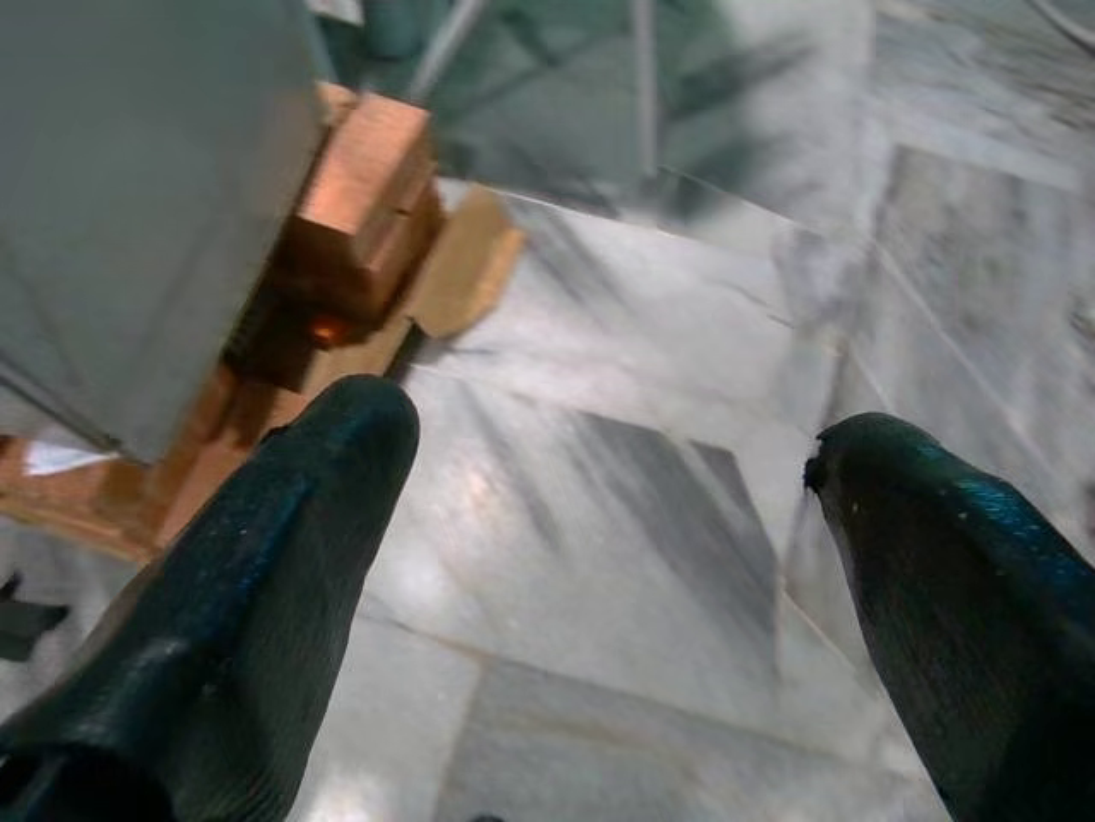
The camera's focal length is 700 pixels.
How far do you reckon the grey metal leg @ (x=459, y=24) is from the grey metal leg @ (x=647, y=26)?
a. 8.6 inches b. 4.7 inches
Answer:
a
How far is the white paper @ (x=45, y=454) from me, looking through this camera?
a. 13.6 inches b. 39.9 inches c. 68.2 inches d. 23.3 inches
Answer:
d
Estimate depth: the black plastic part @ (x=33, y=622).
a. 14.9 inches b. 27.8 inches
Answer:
b
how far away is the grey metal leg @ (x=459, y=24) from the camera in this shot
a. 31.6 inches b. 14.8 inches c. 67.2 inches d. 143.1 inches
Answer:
a
